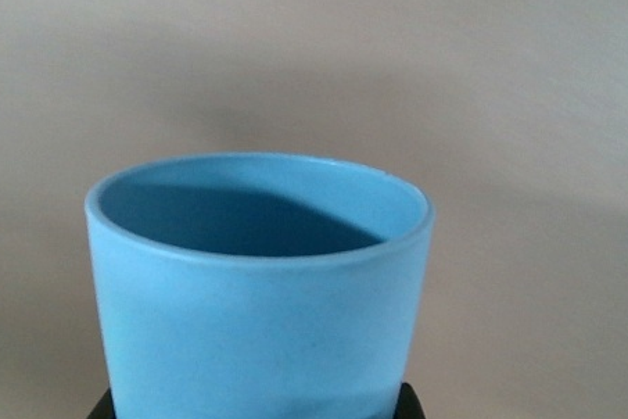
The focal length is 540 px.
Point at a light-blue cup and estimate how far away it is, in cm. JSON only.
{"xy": [259, 275], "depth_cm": 9.7}
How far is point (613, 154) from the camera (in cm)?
25.4
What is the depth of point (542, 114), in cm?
25.9
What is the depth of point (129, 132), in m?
0.324
